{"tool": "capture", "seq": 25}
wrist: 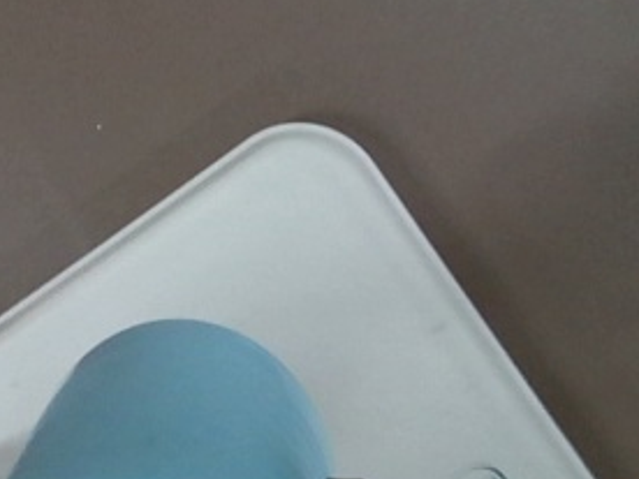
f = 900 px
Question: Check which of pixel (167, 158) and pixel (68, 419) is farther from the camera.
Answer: pixel (167, 158)

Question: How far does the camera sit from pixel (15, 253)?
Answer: 14.7 inches

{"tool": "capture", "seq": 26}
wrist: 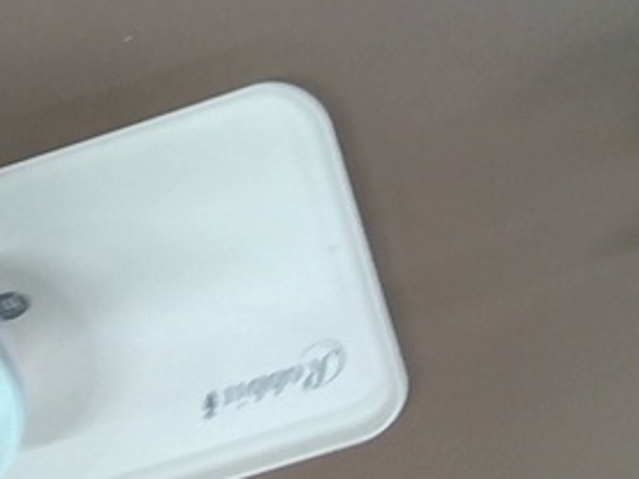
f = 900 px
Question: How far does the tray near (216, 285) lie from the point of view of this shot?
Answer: 19.6 inches

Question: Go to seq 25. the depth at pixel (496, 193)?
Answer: 13.7 inches

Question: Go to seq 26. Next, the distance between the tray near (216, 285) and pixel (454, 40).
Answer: 7.2 inches

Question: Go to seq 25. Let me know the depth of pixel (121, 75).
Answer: 14.0 inches

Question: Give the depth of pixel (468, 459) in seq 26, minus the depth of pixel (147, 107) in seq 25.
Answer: 8.1 inches

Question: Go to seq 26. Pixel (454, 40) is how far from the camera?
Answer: 18.6 inches

